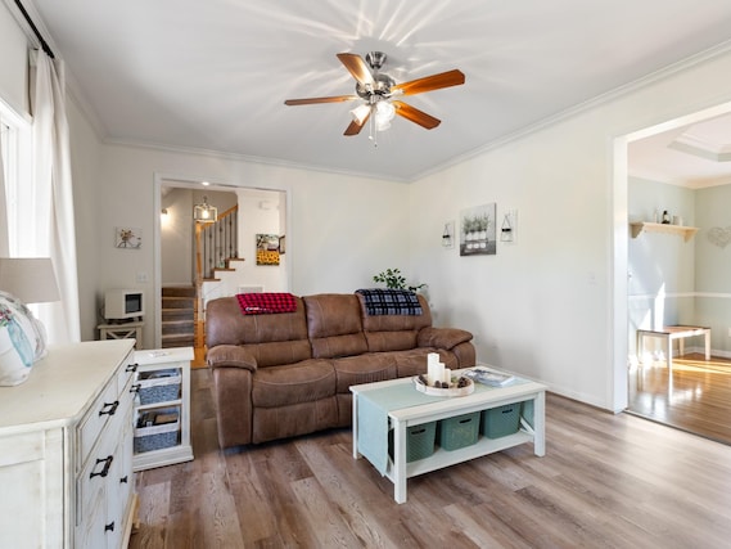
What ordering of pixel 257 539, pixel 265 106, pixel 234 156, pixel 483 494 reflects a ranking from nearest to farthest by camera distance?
pixel 257 539 → pixel 483 494 → pixel 265 106 → pixel 234 156

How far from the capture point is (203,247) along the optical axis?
759 cm

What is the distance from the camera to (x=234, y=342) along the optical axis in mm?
3094

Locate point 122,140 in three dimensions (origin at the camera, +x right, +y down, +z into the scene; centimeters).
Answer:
(-264, -145, 408)

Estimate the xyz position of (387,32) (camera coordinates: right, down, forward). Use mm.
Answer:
(136, -1496, 2313)

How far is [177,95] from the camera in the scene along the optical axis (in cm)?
312

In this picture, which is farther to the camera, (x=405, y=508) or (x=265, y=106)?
(x=265, y=106)

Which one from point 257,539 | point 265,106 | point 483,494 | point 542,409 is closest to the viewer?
point 257,539

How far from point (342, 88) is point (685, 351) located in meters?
5.87

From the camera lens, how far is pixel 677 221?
510 centimetres

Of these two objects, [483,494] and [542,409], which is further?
[542,409]

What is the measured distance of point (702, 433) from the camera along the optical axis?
2.66m

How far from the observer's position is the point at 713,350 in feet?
17.2

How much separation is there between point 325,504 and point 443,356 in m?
1.69

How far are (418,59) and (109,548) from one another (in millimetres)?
3018

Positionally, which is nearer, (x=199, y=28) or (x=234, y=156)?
(x=199, y=28)

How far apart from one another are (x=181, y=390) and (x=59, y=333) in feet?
2.78

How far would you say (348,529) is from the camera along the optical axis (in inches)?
69.7

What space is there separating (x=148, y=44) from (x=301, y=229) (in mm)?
2816

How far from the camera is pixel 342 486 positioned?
2.12m

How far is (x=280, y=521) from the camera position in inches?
72.2

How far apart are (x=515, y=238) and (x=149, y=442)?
3689mm

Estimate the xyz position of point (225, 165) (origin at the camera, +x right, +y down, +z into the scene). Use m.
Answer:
(-1.72, -1.34, 4.61)
